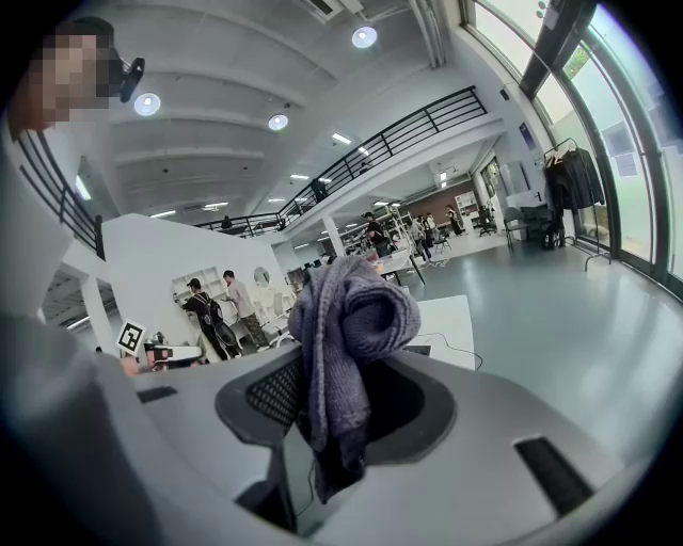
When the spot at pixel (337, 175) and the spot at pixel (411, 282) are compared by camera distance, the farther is the spot at pixel (337, 175).
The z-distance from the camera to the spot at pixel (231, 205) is 7.0 m.
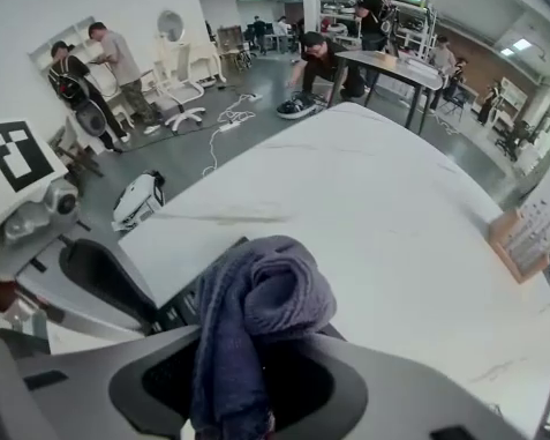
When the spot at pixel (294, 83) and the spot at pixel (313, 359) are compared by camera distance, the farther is the spot at pixel (294, 83).
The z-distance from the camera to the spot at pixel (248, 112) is 1.9 m.
